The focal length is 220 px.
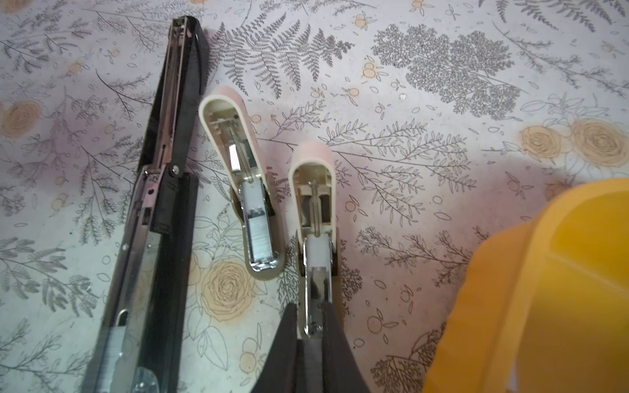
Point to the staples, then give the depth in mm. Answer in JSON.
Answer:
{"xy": [318, 295], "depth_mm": 127}

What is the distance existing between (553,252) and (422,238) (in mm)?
78

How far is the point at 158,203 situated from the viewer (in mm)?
143

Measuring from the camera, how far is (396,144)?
175 millimetres

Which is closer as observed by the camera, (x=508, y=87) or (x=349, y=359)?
(x=349, y=359)

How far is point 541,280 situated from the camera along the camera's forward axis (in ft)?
0.446

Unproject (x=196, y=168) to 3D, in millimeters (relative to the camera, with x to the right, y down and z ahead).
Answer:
(-93, -17, 180)

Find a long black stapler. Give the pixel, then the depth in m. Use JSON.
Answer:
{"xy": [170, 136], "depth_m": 0.160}

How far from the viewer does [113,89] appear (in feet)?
0.704

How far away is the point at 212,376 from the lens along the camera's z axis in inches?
5.32

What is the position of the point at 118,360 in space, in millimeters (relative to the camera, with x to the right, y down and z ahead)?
(-99, 81, 113)

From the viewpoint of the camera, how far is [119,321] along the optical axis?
120 mm

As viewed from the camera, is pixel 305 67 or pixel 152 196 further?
pixel 305 67

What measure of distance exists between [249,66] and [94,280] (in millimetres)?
205

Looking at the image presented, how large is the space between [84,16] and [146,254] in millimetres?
300

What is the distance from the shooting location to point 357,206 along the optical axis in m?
0.162

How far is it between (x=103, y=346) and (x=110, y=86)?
21.8 cm

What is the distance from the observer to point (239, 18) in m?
0.234

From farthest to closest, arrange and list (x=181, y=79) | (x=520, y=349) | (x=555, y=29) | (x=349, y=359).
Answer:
(x=555, y=29)
(x=181, y=79)
(x=520, y=349)
(x=349, y=359)
